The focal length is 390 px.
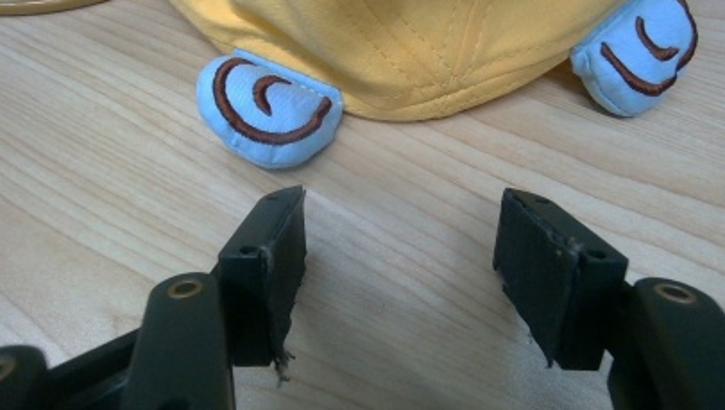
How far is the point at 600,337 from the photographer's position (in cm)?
6.8

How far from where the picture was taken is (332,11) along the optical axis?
0.11 meters

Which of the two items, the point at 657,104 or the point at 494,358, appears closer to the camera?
the point at 494,358

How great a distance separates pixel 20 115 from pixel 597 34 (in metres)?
0.20

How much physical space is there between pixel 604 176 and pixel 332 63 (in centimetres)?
9.4

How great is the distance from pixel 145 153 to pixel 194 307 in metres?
0.09

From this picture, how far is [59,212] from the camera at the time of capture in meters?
0.12

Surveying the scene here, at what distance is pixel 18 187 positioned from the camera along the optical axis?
0.12 meters

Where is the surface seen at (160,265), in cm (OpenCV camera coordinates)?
(-5.7, 1.7, 10.9)

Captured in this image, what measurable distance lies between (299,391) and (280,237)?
0.141 ft

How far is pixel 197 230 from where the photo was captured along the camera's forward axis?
11.4 cm

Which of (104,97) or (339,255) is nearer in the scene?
(339,255)

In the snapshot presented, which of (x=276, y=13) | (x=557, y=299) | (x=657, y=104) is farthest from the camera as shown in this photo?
(x=657, y=104)

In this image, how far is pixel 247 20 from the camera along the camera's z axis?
0.12m

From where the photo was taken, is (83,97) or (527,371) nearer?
(527,371)

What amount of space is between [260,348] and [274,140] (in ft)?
0.21

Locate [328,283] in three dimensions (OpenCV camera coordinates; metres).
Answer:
(-0.009, 0.021, 0.106)

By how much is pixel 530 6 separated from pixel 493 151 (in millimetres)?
45

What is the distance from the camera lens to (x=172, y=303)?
62 millimetres

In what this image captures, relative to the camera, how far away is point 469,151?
12.9 cm

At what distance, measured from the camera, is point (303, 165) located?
0.13m

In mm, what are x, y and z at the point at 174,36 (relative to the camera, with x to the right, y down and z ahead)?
(-77, -69, 158)

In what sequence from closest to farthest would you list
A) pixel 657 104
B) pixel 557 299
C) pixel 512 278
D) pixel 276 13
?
pixel 557 299, pixel 512 278, pixel 276 13, pixel 657 104
